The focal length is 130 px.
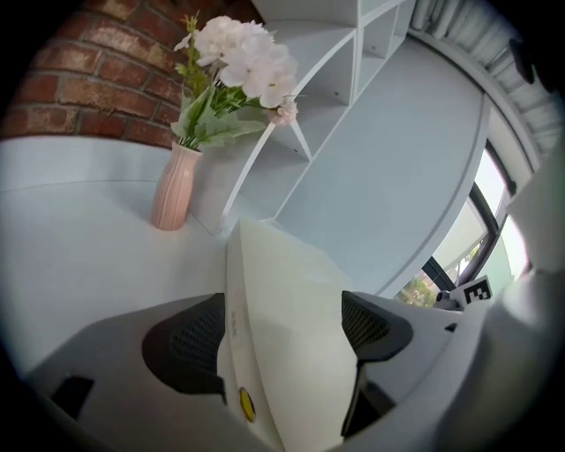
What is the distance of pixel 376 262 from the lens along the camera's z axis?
680 millimetres

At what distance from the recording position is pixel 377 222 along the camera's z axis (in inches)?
25.52

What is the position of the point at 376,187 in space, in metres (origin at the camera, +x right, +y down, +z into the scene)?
(0.497, -0.211, 0.620)

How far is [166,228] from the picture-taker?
6.57 inches

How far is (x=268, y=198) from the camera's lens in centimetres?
47.4

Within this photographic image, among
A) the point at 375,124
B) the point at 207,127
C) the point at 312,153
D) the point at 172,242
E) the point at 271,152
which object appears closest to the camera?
the point at 207,127

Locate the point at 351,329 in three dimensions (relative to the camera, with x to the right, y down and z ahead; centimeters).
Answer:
(4.2, 6.4, 6.5)

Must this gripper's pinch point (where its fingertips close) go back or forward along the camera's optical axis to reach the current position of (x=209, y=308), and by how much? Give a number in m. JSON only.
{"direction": "back", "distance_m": 0.050}

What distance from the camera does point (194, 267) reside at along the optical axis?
170mm

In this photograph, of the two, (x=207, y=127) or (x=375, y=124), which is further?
(x=375, y=124)

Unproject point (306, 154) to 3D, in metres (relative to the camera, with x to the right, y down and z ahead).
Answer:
(0.064, -0.208, 0.351)

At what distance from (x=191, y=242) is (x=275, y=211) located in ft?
1.040

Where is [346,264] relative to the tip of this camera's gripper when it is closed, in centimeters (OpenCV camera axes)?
(36.5, 17.3, 63.2)

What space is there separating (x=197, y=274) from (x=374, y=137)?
0.933m

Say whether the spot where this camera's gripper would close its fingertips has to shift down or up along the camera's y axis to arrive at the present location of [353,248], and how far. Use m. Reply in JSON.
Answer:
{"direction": "down", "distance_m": 0.073}

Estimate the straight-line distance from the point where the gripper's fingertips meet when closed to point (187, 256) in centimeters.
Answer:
16.7

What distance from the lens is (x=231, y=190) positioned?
201 millimetres

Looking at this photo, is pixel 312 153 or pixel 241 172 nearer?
pixel 241 172

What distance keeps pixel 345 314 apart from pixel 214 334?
84mm

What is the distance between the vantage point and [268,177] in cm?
46.1

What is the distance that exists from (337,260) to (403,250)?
15.69 inches

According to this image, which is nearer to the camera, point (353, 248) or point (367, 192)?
point (367, 192)

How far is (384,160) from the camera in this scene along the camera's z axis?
578 millimetres

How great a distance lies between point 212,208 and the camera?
22.0 centimetres

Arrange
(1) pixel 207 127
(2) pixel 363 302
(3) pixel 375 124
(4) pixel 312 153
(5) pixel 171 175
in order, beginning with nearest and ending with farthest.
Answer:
1. (2) pixel 363 302
2. (1) pixel 207 127
3. (5) pixel 171 175
4. (4) pixel 312 153
5. (3) pixel 375 124

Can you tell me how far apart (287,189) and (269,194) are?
0.069m

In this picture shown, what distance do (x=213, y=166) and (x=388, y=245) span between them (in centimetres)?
86.9
